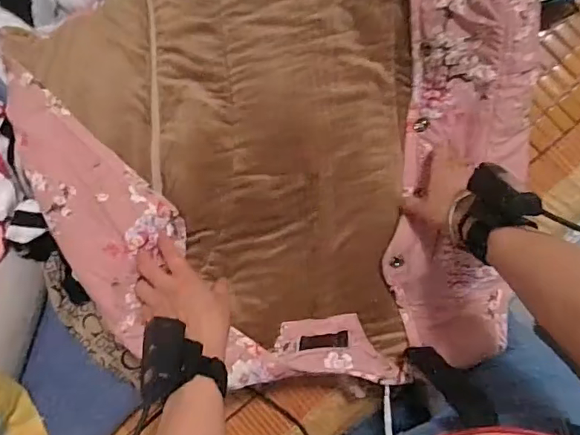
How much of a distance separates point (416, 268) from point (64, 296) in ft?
1.354

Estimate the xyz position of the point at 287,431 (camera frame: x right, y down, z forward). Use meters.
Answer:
(-0.003, 0.289, 0.709)

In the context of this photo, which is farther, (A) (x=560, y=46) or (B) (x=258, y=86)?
(A) (x=560, y=46)

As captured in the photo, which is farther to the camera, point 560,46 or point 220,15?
point 560,46

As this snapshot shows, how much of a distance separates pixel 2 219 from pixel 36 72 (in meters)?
0.183

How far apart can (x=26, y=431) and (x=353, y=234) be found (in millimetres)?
448

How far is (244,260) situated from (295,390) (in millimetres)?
216

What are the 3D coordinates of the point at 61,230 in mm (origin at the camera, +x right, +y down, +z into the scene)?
(-236, 13, 535)

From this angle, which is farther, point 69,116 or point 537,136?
point 537,136

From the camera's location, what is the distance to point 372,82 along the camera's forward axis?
2.009 ft

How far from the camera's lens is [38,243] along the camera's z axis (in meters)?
0.590

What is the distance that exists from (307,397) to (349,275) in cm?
19.9

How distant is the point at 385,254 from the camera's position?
604 mm

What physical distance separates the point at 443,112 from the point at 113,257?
0.415m

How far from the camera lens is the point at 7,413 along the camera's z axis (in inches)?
23.34

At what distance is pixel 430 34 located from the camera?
572mm

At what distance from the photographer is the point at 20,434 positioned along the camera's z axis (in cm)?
61.7

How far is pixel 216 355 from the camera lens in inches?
18.78

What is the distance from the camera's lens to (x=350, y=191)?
59.8 centimetres

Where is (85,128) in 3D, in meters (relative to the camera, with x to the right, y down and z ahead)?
(-0.225, -0.098, 0.566)

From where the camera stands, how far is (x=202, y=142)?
571mm
